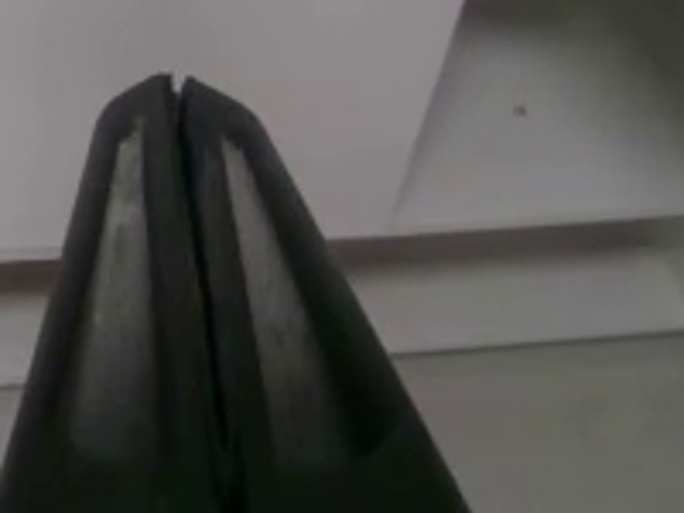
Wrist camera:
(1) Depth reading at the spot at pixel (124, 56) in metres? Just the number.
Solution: 0.47
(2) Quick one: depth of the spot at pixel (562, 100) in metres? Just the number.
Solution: 0.72
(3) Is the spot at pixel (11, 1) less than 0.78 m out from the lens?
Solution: yes
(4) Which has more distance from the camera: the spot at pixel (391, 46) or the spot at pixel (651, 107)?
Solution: spot at pixel (651, 107)
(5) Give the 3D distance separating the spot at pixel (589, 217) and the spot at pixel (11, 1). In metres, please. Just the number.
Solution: 0.37
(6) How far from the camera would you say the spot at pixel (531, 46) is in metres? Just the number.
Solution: 0.75
